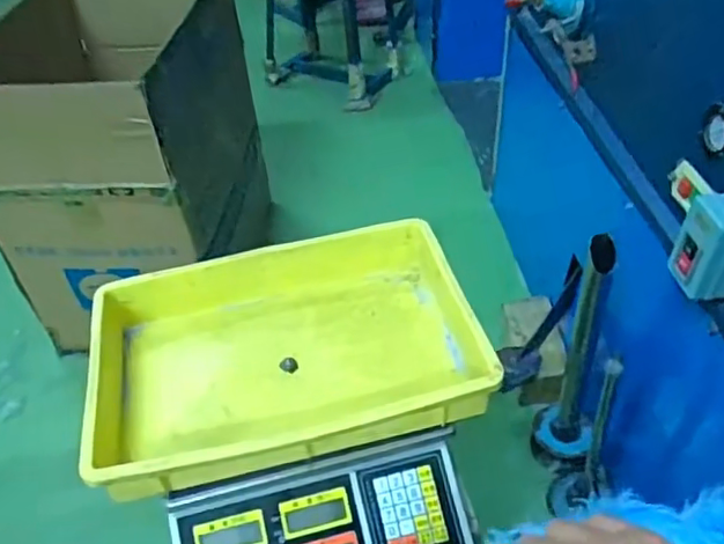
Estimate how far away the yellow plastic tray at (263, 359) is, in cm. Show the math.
Opposite edges: (78, 456), (498, 359)
True span ≈ 42.1 cm
Apparent span = √((498 - 78)² + (456 - 359)²) = 431 px
Focal length ≈ 670 px
Depth = focal length · true span / apparent span = 670 · 42.1 / 431 = 65.4 cm
